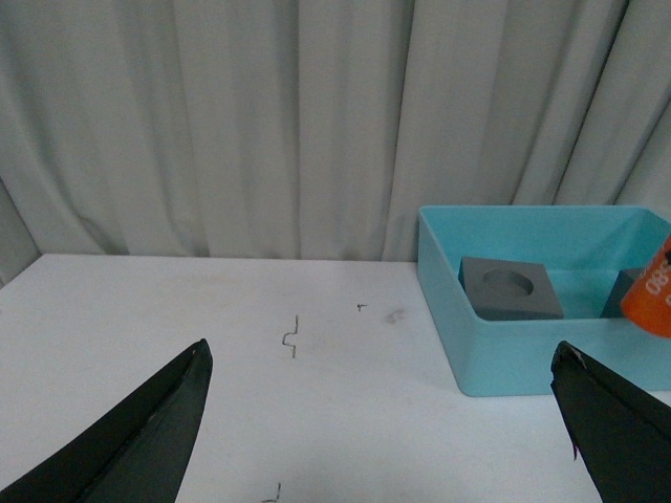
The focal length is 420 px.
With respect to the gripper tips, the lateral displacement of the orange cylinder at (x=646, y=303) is 23.7 centimetres right.
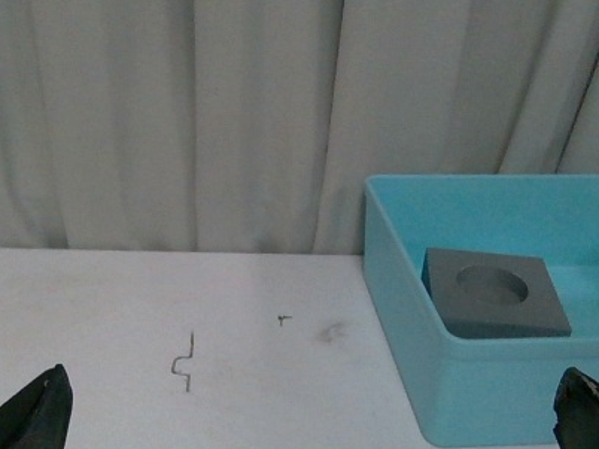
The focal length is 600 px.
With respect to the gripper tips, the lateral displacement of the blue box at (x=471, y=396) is 13.5 centimetres right.
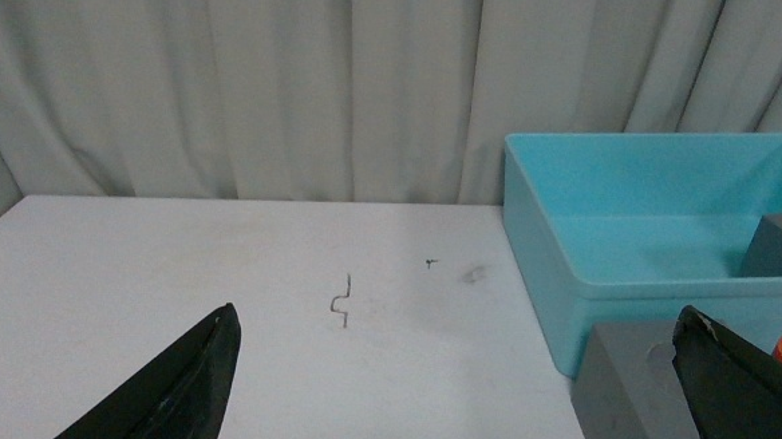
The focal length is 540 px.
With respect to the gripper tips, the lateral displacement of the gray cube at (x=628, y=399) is 12.1 centimetres right.
